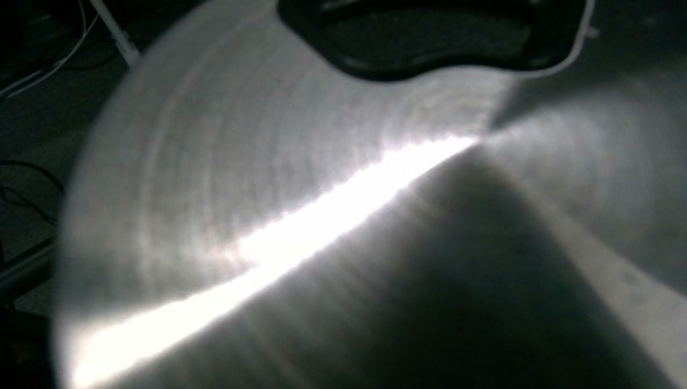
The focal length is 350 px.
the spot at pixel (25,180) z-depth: 53.8 in
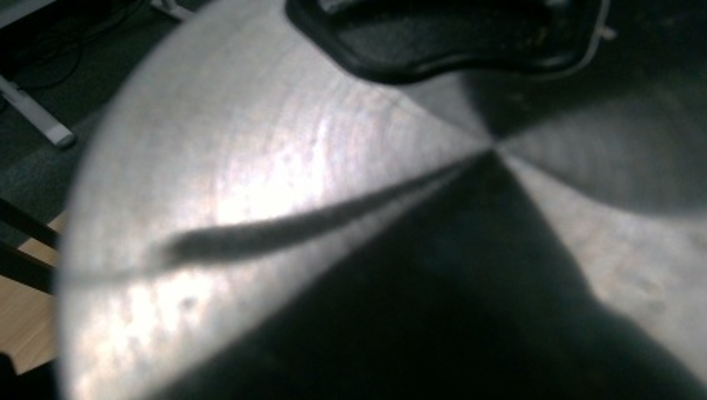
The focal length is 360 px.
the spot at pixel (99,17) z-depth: 69.8 in
